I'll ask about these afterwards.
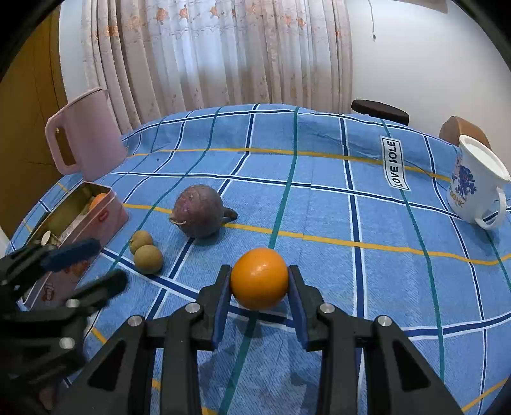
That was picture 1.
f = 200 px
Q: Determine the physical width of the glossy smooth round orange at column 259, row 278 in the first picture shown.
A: 1.3 inches
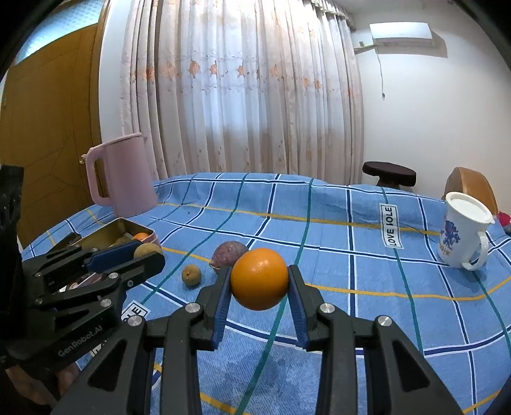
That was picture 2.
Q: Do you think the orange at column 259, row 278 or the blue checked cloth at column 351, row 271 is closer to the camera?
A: the orange
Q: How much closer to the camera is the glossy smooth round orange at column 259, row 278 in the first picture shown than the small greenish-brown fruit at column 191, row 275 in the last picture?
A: 4.7 inches
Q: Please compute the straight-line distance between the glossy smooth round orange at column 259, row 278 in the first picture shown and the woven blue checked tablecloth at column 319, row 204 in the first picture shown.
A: 5.0 inches
